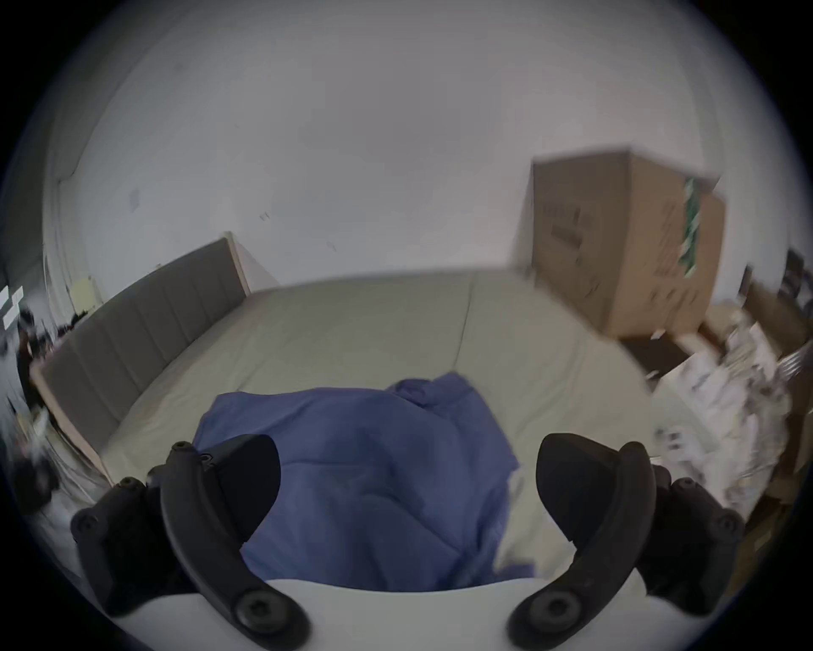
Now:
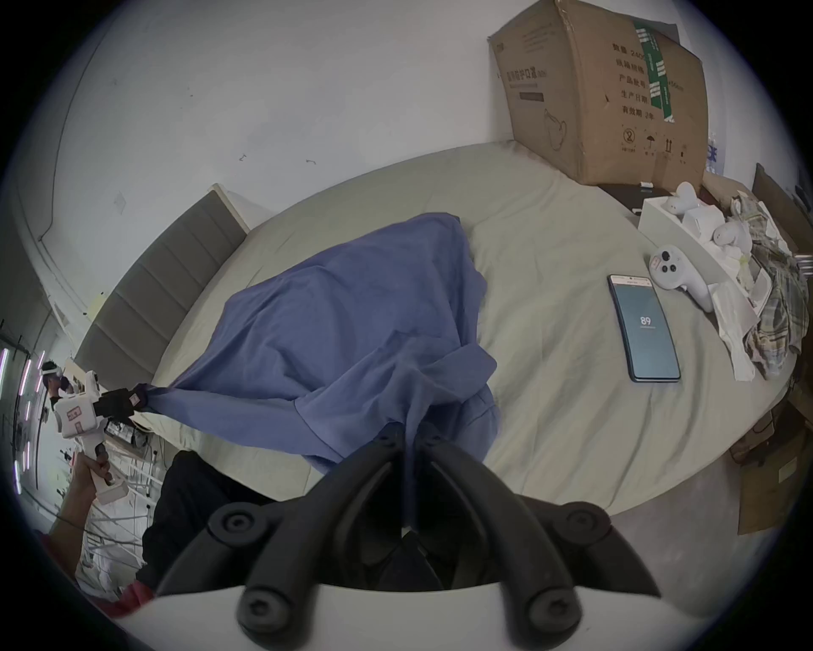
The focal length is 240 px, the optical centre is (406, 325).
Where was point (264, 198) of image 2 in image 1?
[273, 264]
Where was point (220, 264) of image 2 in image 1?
[212, 322]
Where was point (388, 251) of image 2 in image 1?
[423, 425]
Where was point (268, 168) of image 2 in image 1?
[284, 236]
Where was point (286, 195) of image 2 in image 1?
[296, 270]
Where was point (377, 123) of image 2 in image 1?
[406, 224]
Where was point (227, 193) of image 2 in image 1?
[237, 246]
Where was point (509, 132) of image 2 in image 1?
[530, 256]
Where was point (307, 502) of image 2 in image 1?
on the gripper
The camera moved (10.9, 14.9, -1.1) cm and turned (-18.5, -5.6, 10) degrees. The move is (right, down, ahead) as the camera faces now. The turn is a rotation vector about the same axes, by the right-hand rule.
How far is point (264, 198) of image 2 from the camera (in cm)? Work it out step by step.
Same point in image 1: (273, 264)
Lens distortion: too large to triangulate
Depth ≈ 104.6 cm
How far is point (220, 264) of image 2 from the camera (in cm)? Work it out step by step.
Same point in image 1: (212, 322)
Lens distortion: too large to triangulate
Depth ≈ 96.5 cm
